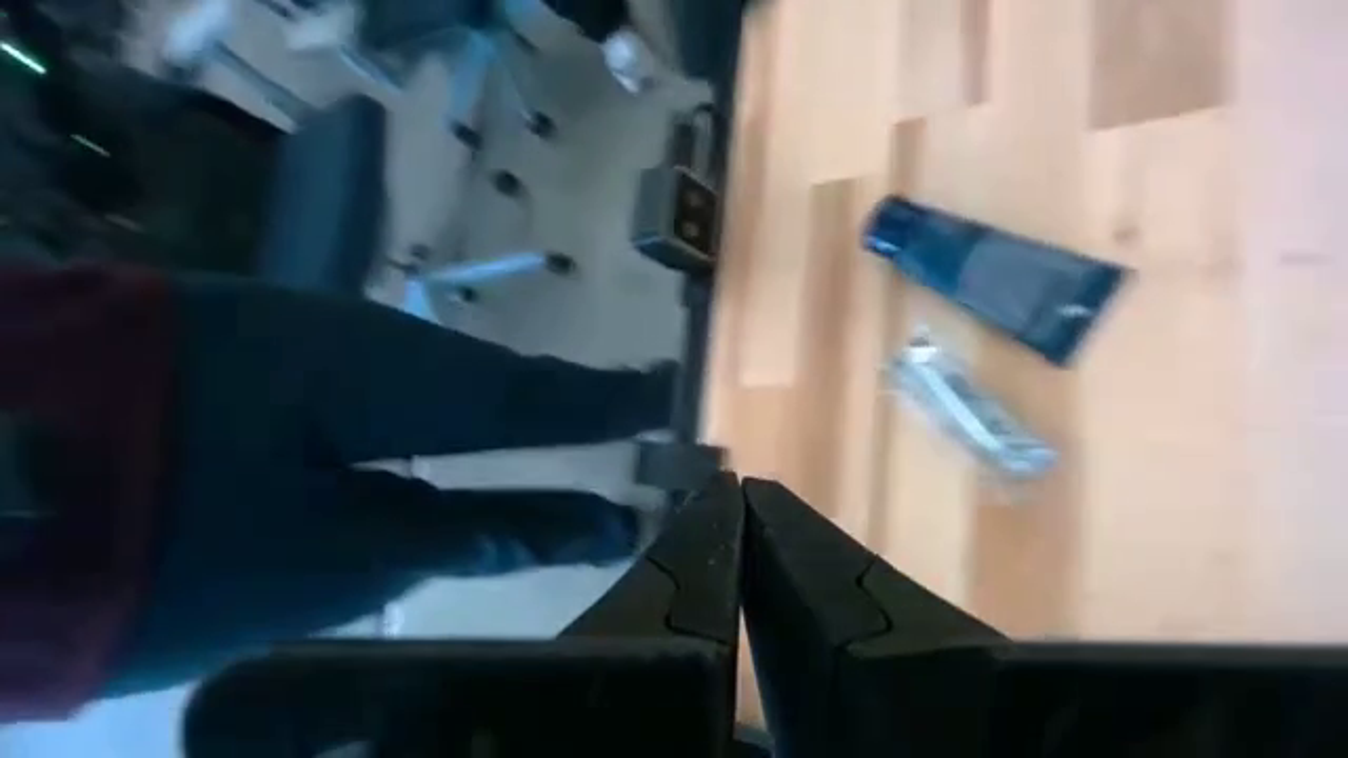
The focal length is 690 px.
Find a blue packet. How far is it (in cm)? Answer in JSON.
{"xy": [990, 262], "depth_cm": 29.2}
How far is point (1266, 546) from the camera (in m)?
0.232
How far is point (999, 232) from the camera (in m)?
0.294
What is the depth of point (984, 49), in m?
0.330
